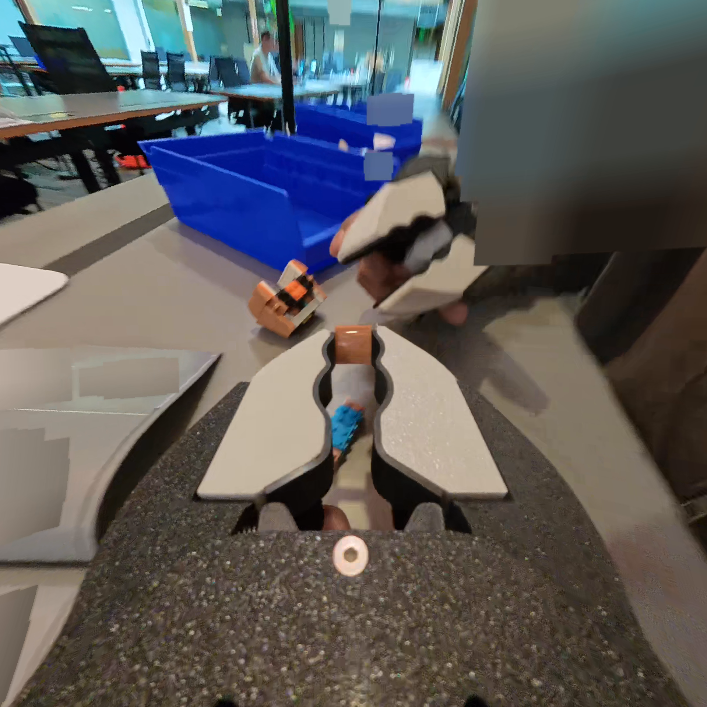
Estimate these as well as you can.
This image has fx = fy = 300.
Distance of the point at (34, 666) from camera < 22 cm? Write 1 for yes and 0 for no.
1
Distance of the point at (180, 176) from camera < 90 cm? Write 1 for yes and 0 for no.
1
Distance of the point at (557, 662) from camera < 2 cm? Write 1 for yes and 0 for no.
0
Distance of the point at (664, 268) from camera < 46 cm? Write 1 for yes and 0 for no.
1
